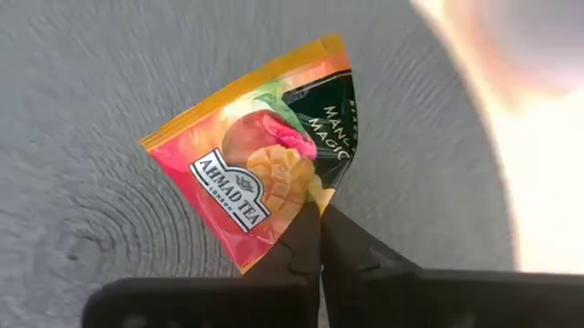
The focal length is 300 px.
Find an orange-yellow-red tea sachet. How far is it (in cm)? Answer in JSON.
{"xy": [254, 151], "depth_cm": 9.7}
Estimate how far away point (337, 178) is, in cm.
10.1
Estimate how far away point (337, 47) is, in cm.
9.7
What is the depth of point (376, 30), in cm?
13.9
